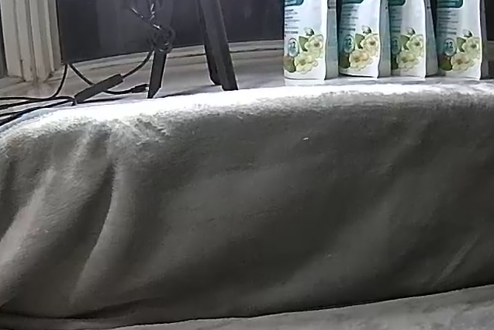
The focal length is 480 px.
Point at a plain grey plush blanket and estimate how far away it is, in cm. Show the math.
Pixel: (303, 197)
Edges: (194, 95), (211, 317)
Span in pixels = √((211 − 194)² + (317 − 95)²) = 223 px
Real span ≈ 20.1 cm
Depth = focal length × real span / span in pixels = 480 × 20.1 / 223 = 43.3 cm
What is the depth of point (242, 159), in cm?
38.5
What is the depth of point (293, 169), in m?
0.391
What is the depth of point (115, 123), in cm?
36.9
